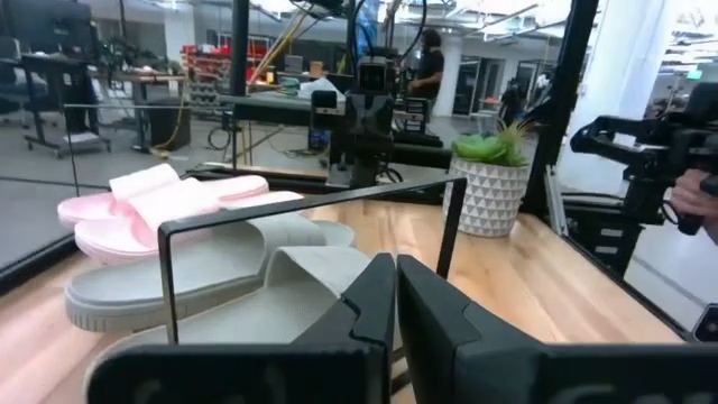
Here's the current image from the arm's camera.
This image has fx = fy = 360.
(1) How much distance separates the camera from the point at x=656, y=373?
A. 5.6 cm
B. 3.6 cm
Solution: B
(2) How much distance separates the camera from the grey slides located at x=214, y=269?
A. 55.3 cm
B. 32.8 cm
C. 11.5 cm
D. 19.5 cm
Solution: B
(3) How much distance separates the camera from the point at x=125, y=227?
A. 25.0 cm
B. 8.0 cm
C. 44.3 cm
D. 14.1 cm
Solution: C
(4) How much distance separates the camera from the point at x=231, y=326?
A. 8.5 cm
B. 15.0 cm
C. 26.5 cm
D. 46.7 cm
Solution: C
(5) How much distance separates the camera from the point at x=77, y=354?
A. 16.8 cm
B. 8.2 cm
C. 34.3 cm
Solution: C
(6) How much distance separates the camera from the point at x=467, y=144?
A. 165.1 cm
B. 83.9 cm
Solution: B
